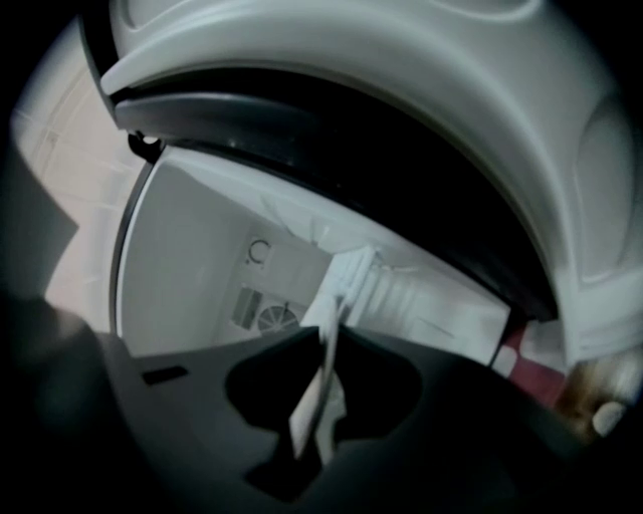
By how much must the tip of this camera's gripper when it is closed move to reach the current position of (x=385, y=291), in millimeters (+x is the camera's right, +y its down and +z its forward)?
(134, 25, 191)

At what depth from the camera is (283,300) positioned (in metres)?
0.284

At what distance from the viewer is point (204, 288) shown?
0.211m

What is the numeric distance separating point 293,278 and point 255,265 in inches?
3.17

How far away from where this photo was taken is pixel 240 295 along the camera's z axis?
27.9 centimetres

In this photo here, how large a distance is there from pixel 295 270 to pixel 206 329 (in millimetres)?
230

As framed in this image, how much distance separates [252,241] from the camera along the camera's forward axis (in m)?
0.281

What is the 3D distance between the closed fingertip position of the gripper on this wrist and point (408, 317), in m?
0.273

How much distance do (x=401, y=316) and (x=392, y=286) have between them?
0.073m

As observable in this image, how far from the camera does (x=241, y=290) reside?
28.0cm

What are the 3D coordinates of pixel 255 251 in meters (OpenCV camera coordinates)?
(-0.135, -0.006, 0.283)

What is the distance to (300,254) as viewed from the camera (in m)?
0.290

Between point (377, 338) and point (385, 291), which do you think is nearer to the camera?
point (377, 338)

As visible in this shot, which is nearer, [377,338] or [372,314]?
[377,338]

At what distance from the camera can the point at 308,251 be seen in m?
0.292

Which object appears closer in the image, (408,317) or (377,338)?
(377,338)

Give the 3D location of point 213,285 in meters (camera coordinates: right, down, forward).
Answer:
(-0.198, 0.056, 0.233)

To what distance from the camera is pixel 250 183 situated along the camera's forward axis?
0.103 m

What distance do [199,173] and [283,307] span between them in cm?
25.4

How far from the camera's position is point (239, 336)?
10.86 inches

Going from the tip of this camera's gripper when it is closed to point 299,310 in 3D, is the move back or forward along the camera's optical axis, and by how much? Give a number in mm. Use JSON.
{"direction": "forward", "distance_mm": 178}

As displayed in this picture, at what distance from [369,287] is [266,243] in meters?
0.223

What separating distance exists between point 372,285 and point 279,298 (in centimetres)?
18.7

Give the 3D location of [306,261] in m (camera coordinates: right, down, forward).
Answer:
(-0.033, 0.014, 0.291)
